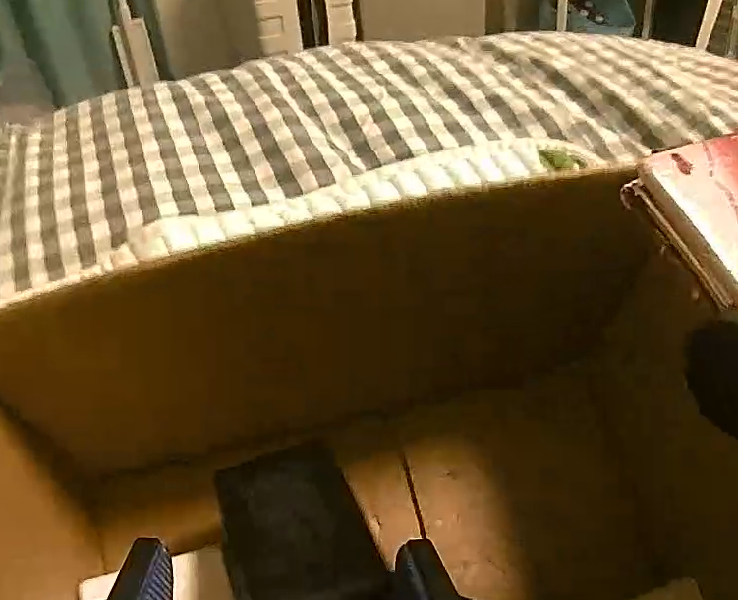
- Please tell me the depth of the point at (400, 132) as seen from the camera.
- approximately 33.7 cm
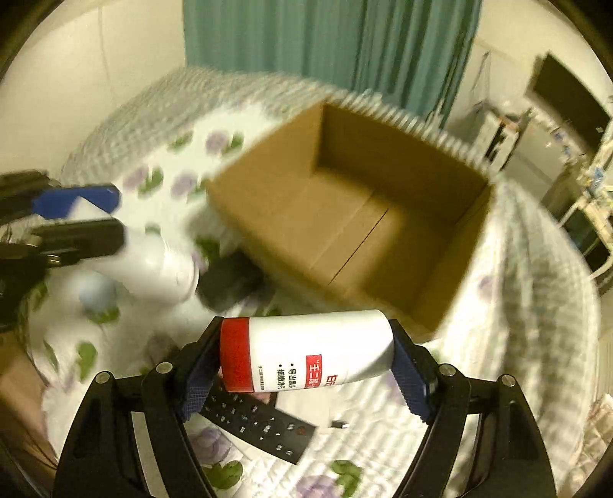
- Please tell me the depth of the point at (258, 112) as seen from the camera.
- approximately 38.5 cm
